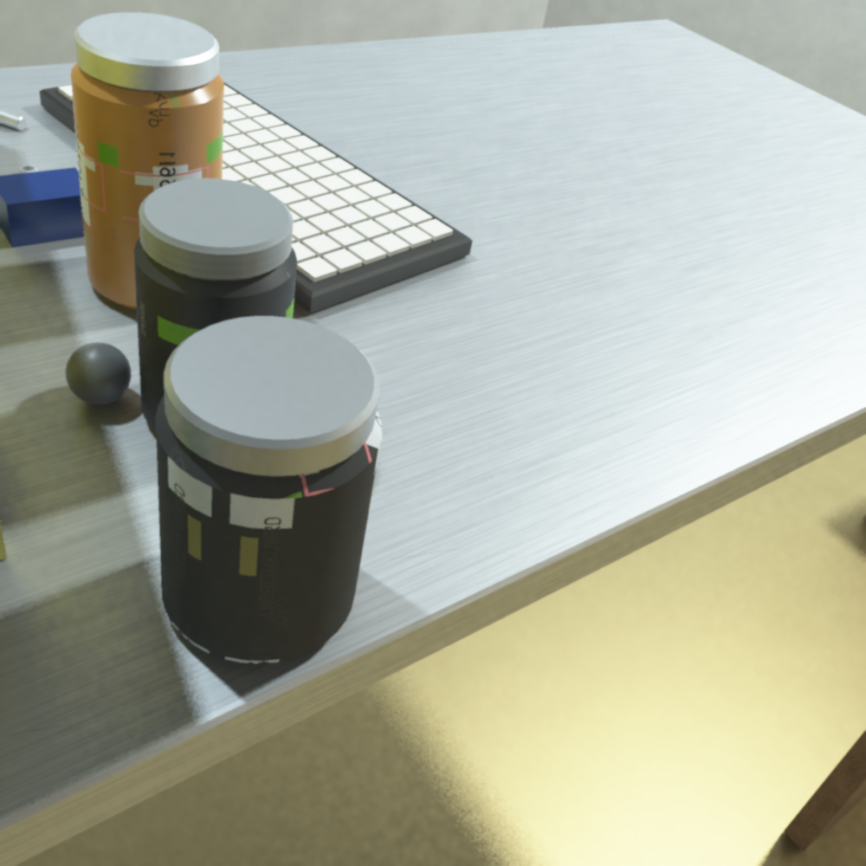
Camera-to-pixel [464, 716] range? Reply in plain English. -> I'd estimate 124.0 centimetres.
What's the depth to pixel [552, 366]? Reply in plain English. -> Roughly 52.9 centimetres from the viewpoint.
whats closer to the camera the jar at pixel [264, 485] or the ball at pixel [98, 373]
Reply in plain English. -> It looks like the jar is nearer.
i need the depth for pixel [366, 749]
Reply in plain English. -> I'd estimate 118.1 centimetres.
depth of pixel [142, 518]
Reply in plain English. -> About 39.6 centimetres from the camera.
